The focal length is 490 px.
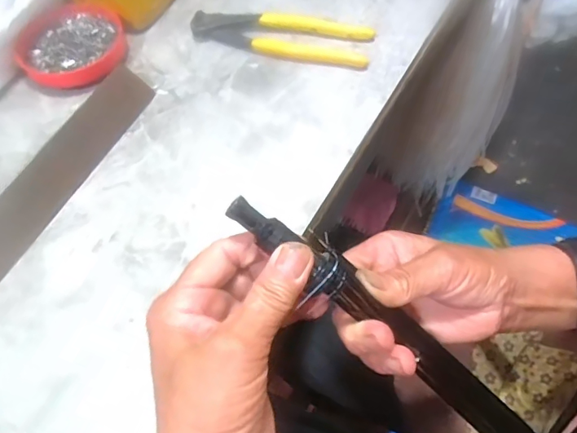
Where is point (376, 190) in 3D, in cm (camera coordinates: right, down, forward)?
(21.7, -6.5, 119.0)

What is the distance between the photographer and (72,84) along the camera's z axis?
1.386ft

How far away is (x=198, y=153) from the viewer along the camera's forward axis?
0.38 meters

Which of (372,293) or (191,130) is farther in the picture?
(191,130)

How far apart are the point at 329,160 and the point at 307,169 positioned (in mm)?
19

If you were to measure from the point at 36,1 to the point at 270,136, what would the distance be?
0.772ft

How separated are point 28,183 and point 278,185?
0.18m

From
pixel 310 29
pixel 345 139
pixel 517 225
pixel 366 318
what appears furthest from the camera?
pixel 517 225

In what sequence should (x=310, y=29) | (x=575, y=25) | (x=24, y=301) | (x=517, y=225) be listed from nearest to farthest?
(x=24, y=301), (x=310, y=29), (x=517, y=225), (x=575, y=25)

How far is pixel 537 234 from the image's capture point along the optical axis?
117.5 cm

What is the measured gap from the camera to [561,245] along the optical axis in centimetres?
33.9

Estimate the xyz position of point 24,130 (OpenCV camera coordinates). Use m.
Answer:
(-0.218, -0.072, 0.407)

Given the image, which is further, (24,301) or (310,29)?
(310,29)

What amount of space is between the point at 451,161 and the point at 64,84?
674mm

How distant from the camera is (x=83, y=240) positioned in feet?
1.15

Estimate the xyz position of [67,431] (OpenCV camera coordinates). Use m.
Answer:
(-0.125, 0.121, 0.286)

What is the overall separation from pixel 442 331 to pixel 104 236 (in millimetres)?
240

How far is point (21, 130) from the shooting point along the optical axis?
407 millimetres

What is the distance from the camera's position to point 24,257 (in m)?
0.34

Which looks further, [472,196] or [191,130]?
[472,196]

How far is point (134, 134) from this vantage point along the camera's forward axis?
0.40 metres

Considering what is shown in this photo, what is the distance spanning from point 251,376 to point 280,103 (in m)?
0.25

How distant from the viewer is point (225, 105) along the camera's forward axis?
0.41 m
